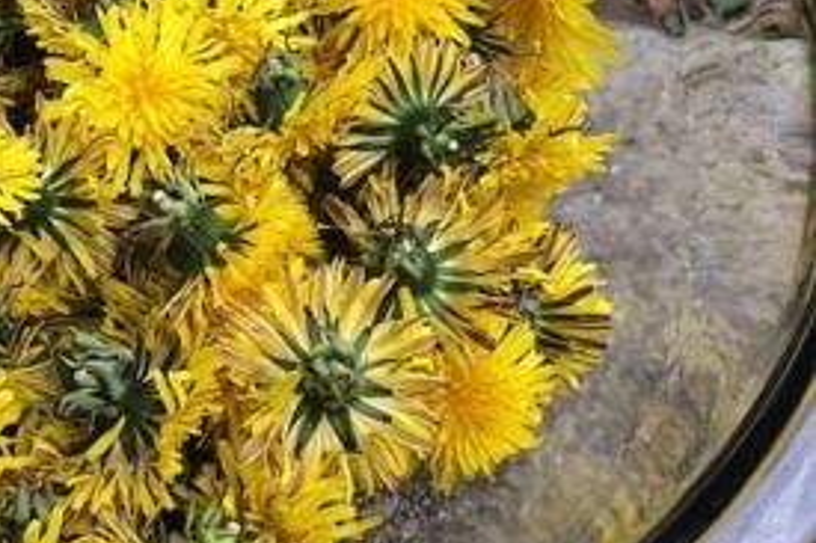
what is distance between the pile of yellow flowers located at (84,212) and the yellow dandelion flower located at (333,375) Answer: 5.4 cm.
Work out how far point (345,259) is from point (93,164). Answer: 4.6 cm.
How far is point (772,34) beyond the yellow dandelion flower located at (333,375) as seen from the camera? Answer: 8.7 cm.
What's the 3D distance point (378,212) to point (772,34)? Answer: 10.9 cm.
